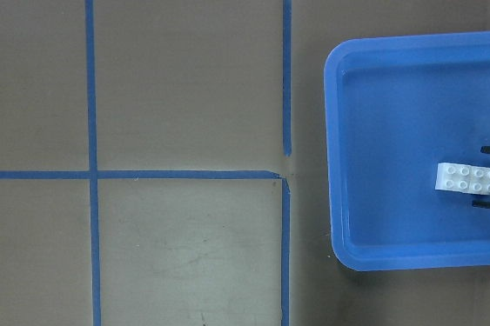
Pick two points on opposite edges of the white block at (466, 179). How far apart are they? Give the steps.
Actual span: about 3.2 cm
Edge pixels: (465, 192), (468, 165)
Span in pixels = sqrt((468 - 465)^2 + (192 - 165)^2) = 27 px
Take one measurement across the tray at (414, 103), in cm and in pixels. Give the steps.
Actual span: about 26.5 cm
Edge pixels: (439, 35), (450, 266)
Span in pixels = sqrt((450 - 439)^2 + (266 - 35)^2) = 231 px
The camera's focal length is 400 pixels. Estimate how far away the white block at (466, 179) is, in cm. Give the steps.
Distance from the camera = focal length * actual span / span in pixels = 400 * 3.2 / 27 = 47.4 cm
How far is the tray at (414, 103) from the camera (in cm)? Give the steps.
Distance from the camera = focal length * actual span / span in pixels = 400 * 26.5 / 231 = 45.9 cm
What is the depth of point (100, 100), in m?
0.50
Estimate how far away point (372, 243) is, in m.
0.50
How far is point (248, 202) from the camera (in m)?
0.50
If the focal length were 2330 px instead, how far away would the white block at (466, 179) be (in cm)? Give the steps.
Distance from the camera = focal length * actual span / span in pixels = 2330 * 3.2 / 27 = 276.1 cm
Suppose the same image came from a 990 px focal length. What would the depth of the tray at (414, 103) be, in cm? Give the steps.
Distance from the camera = focal length * actual span / span in pixels = 990 * 26.5 / 231 = 113.6 cm
